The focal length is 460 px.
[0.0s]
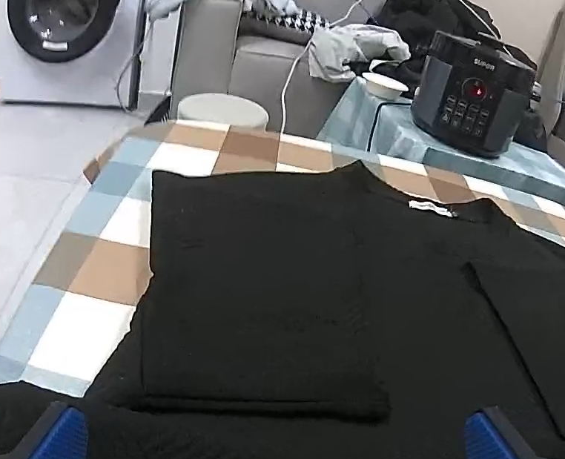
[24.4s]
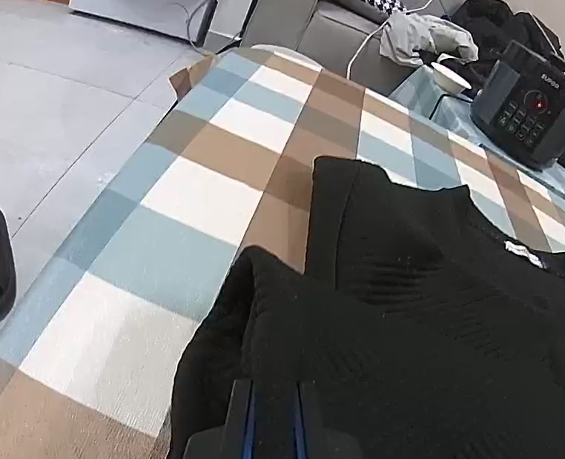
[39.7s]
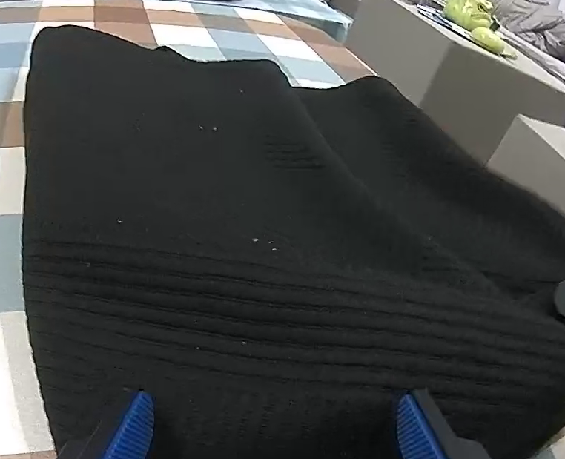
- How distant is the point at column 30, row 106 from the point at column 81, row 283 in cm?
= 15.2
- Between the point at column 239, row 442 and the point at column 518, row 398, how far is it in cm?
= 11.7
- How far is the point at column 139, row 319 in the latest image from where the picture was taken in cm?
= 16.3
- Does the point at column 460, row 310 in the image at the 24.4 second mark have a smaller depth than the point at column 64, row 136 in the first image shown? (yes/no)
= yes
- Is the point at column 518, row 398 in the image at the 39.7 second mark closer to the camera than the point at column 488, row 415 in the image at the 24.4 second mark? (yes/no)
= yes
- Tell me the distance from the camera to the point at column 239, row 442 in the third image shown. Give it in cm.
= 13.2
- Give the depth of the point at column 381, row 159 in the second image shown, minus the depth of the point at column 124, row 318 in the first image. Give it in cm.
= 16.4
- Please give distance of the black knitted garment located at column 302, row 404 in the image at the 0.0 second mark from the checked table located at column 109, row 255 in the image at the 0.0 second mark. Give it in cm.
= 21.8
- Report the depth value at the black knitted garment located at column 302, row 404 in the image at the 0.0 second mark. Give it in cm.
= 27.7
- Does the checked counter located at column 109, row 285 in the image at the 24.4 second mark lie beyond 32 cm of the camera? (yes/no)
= no
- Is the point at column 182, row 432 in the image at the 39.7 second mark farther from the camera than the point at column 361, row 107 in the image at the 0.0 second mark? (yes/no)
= no
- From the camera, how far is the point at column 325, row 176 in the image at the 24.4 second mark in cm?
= 35.8
